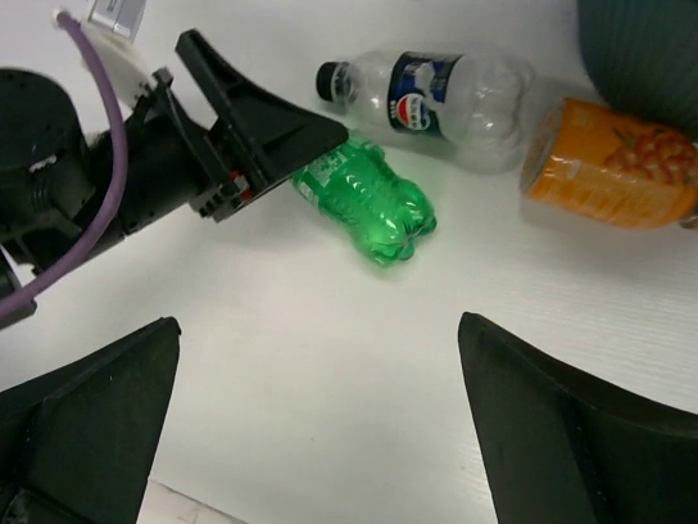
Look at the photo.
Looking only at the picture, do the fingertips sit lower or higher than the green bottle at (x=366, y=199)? Lower
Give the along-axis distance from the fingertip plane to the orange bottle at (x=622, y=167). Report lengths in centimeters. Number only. 13.0
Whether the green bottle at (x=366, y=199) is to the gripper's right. Yep
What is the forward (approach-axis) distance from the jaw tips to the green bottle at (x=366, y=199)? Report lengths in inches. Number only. 6.6
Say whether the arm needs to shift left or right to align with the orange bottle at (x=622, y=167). right
